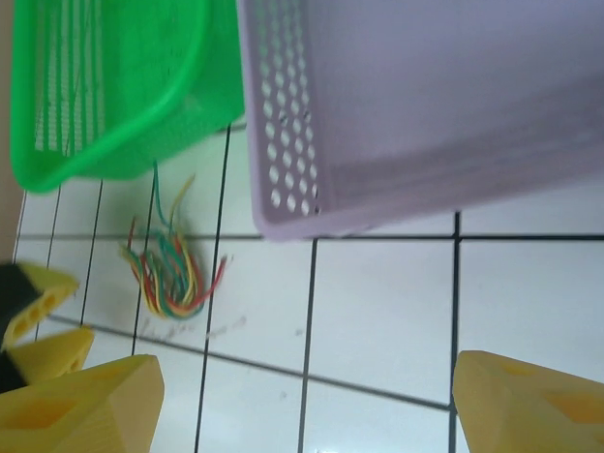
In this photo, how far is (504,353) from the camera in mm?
210

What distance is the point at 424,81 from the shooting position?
0.257 metres

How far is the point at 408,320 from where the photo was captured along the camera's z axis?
24.0 centimetres

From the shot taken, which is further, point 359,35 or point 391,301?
point 359,35

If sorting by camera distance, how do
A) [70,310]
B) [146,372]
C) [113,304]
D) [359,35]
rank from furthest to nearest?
[70,310]
[113,304]
[359,35]
[146,372]

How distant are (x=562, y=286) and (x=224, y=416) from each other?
0.839 feet

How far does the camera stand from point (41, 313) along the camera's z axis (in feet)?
0.832

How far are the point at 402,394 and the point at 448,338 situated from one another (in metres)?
0.046

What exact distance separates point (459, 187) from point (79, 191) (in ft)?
1.544

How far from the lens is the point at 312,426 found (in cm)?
26.2

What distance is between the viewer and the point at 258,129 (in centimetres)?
22.7

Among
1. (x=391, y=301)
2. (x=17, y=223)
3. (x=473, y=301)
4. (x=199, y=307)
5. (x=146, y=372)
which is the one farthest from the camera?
(x=17, y=223)

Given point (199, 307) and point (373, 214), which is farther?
point (199, 307)

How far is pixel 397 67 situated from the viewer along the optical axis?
0.270m

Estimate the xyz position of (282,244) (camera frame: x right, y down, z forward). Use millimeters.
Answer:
(-16, 14, 300)

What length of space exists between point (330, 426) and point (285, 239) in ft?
0.466

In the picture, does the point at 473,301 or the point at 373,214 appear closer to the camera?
the point at 373,214

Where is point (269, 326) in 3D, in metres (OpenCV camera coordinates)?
(-0.025, 0.077, 0.294)

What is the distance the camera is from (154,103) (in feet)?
0.838

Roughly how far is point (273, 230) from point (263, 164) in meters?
0.044

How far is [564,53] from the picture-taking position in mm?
216

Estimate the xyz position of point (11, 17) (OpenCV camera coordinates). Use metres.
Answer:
(-0.475, -0.340, 0.620)

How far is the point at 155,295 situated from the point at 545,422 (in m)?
0.345
